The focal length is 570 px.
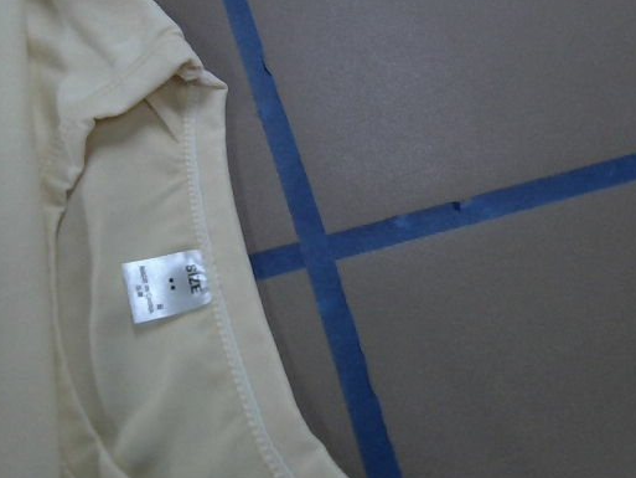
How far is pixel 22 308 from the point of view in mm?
184

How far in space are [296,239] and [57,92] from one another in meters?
0.115

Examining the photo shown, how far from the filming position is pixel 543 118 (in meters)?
0.217

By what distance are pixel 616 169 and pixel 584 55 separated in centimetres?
5.1

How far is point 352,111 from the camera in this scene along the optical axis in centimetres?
21.9

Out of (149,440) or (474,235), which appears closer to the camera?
(149,440)

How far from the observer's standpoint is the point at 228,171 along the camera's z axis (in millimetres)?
207

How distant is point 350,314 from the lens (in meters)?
0.187

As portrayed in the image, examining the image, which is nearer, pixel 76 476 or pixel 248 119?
pixel 76 476

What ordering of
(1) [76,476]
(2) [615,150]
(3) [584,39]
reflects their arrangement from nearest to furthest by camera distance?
(1) [76,476]
(2) [615,150]
(3) [584,39]

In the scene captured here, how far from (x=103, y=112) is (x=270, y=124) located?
0.064 meters

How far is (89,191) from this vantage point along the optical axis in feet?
0.673

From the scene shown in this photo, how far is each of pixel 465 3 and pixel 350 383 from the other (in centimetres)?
16.3

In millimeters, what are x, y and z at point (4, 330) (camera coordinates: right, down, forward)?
(-101, 30, 180)

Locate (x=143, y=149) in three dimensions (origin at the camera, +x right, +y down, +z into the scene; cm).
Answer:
(-6.6, -3.4, 21.2)

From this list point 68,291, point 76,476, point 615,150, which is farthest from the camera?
point 615,150

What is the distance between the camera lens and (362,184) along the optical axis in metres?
0.206

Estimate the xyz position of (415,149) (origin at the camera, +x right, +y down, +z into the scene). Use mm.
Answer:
(36, -33, 212)

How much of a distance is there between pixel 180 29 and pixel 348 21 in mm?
68

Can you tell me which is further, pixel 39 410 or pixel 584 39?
pixel 584 39

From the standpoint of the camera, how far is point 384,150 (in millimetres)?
211

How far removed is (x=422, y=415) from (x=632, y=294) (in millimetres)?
80

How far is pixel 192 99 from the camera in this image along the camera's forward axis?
0.720 ft
